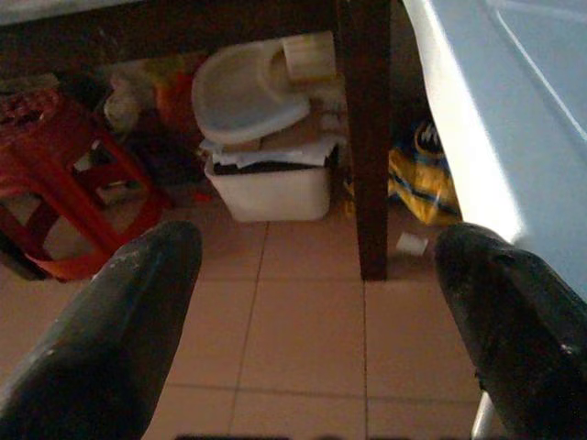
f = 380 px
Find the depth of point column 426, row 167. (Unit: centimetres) Approximately 82.4 centimetres.
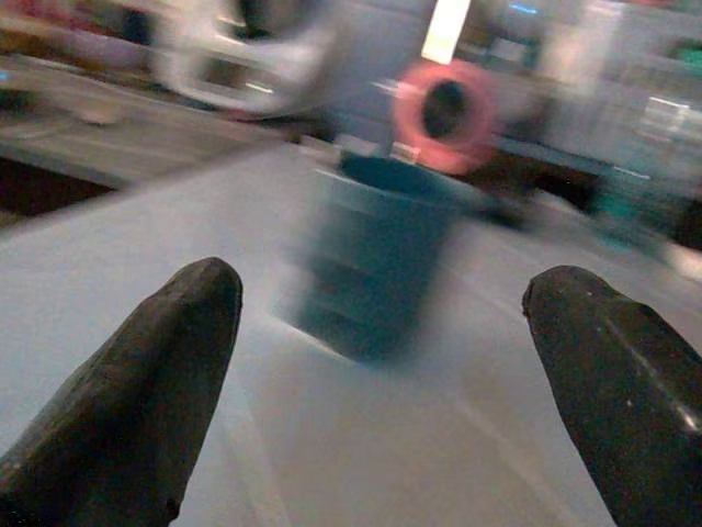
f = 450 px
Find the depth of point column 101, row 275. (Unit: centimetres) Approximately 24.4 centimetres.
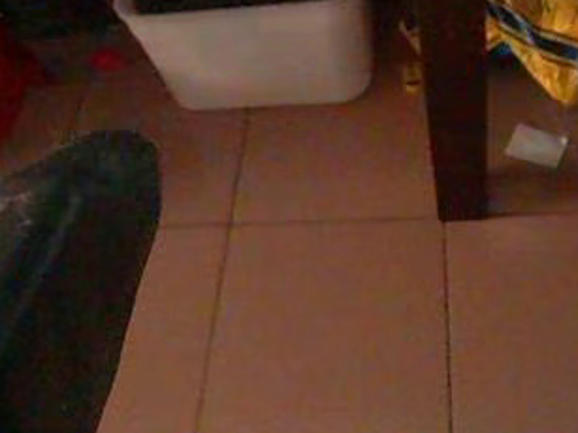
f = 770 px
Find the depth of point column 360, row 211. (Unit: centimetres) Approximately 91.4 centimetres.
